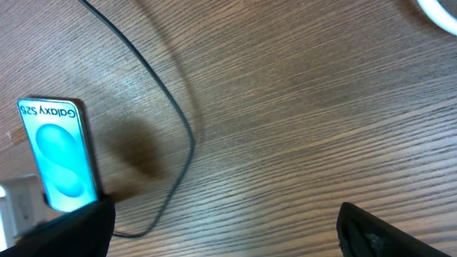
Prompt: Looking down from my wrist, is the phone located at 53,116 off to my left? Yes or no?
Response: yes

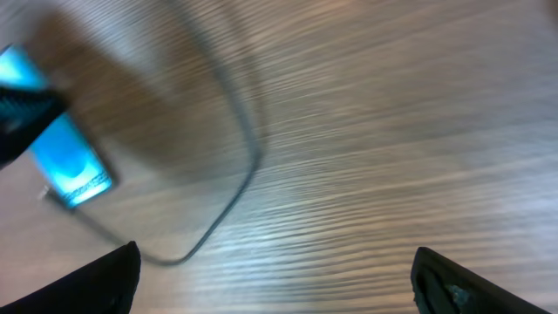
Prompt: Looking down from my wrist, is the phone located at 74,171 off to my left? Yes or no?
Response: yes

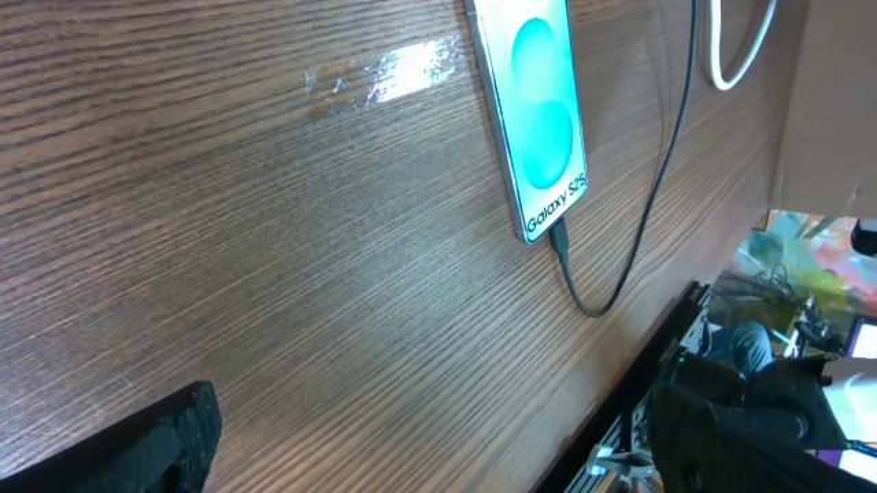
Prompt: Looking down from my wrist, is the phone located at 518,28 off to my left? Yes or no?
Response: no

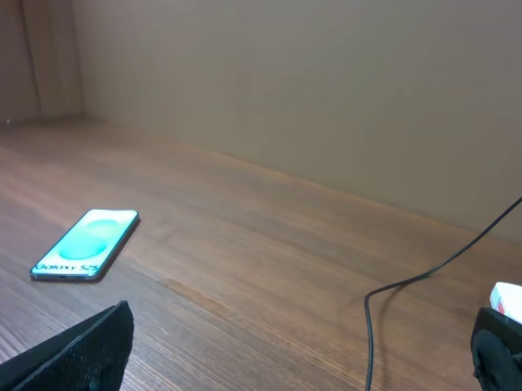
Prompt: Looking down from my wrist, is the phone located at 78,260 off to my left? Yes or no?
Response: yes

